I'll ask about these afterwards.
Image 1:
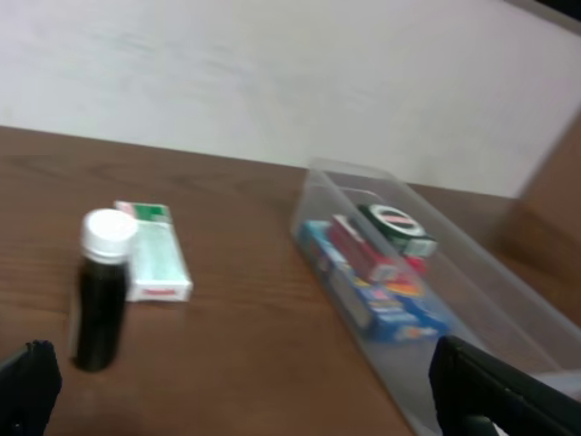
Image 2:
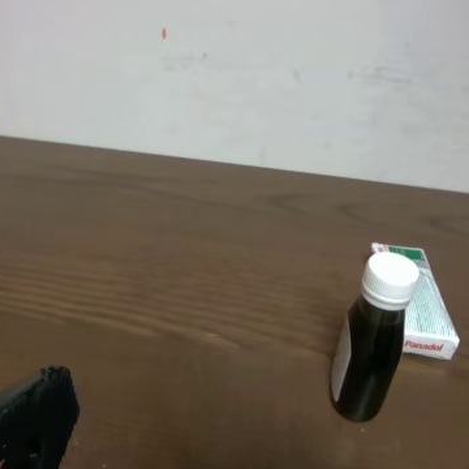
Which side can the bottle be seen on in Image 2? Right.
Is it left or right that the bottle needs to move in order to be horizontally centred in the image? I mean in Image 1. Right.
